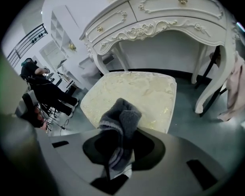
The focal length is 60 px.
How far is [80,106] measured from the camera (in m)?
0.245

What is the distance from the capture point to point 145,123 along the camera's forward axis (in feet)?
0.368

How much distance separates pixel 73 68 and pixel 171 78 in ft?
3.946

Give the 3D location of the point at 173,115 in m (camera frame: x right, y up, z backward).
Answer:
(0.442, -0.158, -0.415)

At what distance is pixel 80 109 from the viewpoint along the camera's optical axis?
1.125 m

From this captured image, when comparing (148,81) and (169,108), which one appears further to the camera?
(148,81)

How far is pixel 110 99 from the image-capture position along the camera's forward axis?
17.6 centimetres

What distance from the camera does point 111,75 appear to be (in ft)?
0.898

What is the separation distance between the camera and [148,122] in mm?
109

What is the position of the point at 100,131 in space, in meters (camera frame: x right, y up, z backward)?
(-0.033, -0.050, -0.080)

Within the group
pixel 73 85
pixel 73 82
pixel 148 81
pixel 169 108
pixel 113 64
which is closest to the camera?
pixel 169 108

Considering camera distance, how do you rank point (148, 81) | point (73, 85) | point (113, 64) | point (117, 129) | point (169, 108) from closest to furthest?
point (117, 129) → point (169, 108) → point (148, 81) → point (113, 64) → point (73, 85)

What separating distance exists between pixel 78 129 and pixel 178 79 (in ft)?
5.680

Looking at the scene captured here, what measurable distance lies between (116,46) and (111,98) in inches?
30.20

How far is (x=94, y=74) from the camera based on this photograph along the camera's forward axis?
24.70 inches

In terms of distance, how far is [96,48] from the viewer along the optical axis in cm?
36.4

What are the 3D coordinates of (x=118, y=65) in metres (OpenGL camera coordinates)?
(-0.080, 0.583, -0.979)

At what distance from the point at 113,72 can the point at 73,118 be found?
145.2 centimetres

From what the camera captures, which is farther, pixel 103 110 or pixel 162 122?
pixel 103 110

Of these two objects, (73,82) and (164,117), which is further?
(73,82)

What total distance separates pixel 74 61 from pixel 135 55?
3.147ft

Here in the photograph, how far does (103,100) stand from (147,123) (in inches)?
5.58

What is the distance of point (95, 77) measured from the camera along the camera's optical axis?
3.611 feet
